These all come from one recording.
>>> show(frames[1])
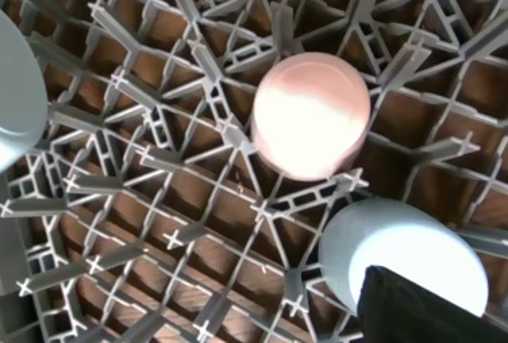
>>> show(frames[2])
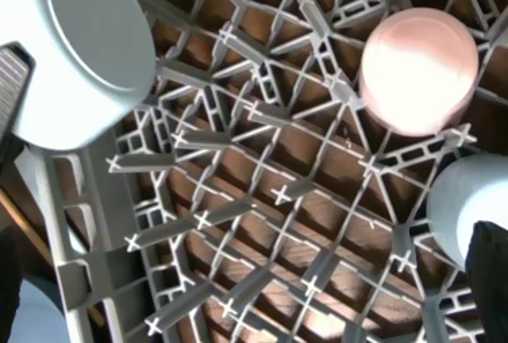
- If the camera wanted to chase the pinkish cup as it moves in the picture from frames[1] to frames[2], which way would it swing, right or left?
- Right.
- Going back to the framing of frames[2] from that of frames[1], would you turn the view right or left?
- Left.
